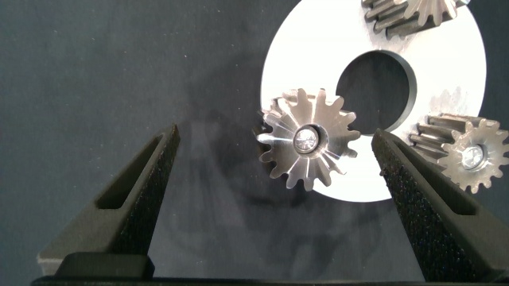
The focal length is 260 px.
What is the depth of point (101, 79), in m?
0.144
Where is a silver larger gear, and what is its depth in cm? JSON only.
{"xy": [308, 139], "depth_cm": 12.1}
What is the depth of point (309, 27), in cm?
13.5
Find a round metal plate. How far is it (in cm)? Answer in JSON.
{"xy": [326, 35], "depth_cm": 13.7}
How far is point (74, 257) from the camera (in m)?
0.061
